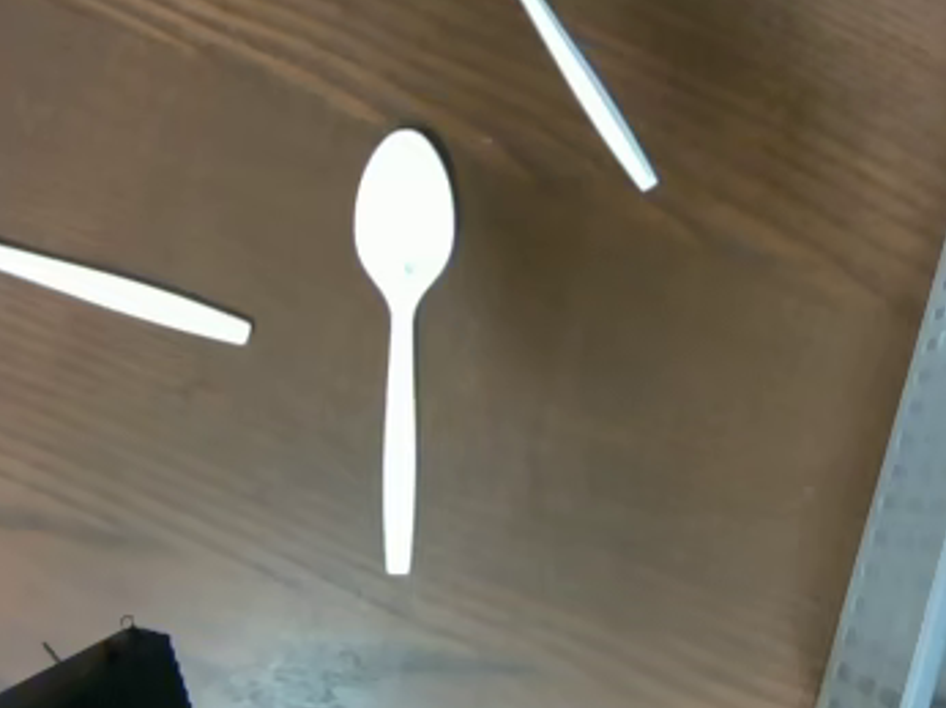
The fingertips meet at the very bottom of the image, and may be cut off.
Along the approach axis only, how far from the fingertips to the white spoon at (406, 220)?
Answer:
26.5 cm
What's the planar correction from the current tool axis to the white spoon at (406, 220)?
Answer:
left: 7.0 cm and down: 2.8 cm
